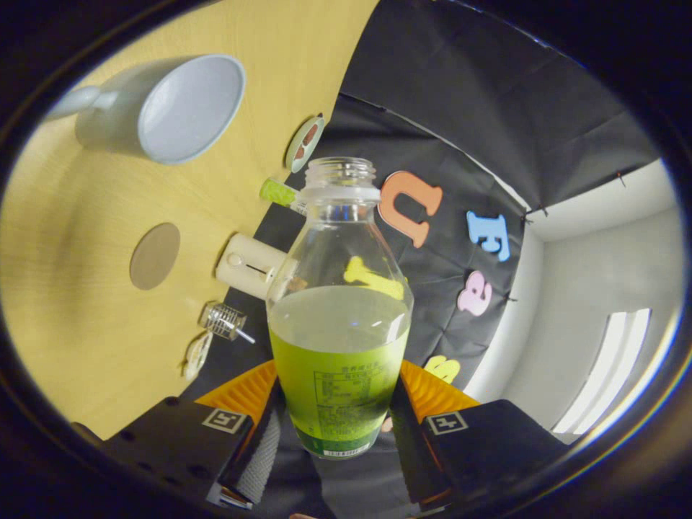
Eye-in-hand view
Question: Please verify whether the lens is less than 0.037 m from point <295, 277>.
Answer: no

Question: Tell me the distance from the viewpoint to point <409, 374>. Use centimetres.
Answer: Depth: 11.1 cm.

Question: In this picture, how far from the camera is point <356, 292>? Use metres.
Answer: It's 0.087 m away.

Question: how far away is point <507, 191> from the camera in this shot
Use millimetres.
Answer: Estimated at 1133 mm.

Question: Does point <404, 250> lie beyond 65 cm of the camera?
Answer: yes

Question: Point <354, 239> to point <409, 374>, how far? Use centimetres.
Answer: About 9.0 cm, straight-line.

